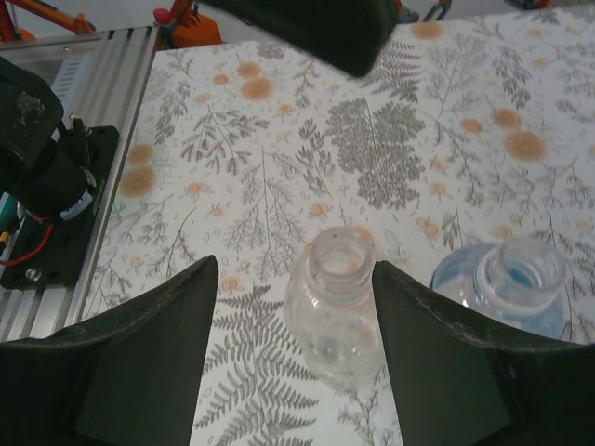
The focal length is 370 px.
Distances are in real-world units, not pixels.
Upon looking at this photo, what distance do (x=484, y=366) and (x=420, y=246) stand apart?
0.273 metres

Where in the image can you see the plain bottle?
[338, 316]

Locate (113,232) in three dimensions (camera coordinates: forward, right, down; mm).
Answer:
(364, -185, 11)

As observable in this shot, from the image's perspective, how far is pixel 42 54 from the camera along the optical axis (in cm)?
54.3

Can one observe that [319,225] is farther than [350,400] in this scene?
Yes

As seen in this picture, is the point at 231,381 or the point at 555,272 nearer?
the point at 555,272

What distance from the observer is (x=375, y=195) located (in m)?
0.356

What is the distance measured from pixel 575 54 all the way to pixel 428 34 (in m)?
0.171

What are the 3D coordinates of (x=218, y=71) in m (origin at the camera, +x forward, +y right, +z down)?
(0.480, -0.107, -0.199)

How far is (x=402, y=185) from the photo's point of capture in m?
0.359

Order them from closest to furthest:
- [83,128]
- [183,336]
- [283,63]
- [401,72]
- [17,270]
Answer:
[183,336]
[17,270]
[83,128]
[401,72]
[283,63]

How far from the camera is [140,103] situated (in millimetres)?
464

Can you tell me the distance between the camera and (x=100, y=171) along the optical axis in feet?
1.308

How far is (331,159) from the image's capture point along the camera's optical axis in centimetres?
38.4

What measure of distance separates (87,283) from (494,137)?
1.402 feet

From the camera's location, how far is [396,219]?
340mm

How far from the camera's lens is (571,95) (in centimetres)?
39.8

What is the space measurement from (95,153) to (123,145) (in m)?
0.032
